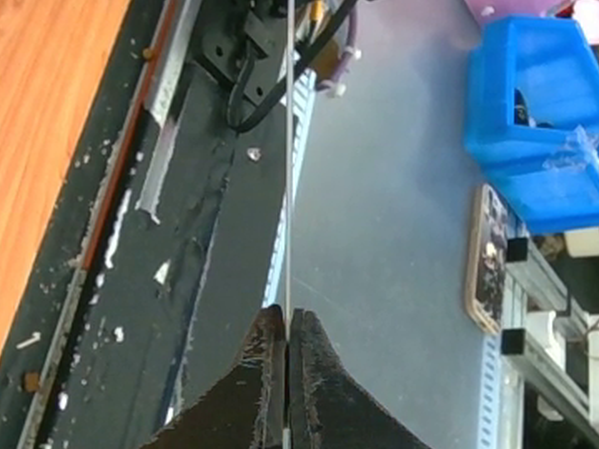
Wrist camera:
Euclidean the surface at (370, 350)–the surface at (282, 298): 4.5 inches
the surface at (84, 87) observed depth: 13.7 inches
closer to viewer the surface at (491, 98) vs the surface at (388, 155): The surface at (388, 155)
